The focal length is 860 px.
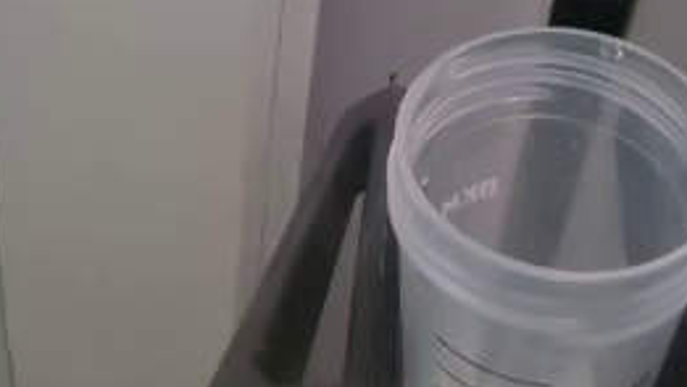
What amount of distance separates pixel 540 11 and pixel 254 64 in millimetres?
307

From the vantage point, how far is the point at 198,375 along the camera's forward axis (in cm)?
91.9

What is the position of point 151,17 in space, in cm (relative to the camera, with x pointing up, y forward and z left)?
(15.1, 74.5, 16.1)

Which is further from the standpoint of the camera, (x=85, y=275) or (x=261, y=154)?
(x=85, y=275)

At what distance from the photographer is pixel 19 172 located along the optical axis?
978 mm

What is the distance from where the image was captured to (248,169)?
0.757m

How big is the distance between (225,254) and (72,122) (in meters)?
0.213

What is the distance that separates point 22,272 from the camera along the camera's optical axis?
3.490 feet

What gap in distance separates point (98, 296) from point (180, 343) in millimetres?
125

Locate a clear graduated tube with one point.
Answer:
(561, 269)

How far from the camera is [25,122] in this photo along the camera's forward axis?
3.058 feet

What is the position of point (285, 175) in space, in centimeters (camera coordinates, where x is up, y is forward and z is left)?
(1.7, 77.5, 4.9)

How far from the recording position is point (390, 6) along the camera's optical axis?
89.8cm

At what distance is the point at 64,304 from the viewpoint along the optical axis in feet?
3.381

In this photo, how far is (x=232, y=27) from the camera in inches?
27.23

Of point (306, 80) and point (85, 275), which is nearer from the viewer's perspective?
point (306, 80)

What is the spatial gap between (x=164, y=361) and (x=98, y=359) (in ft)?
0.416
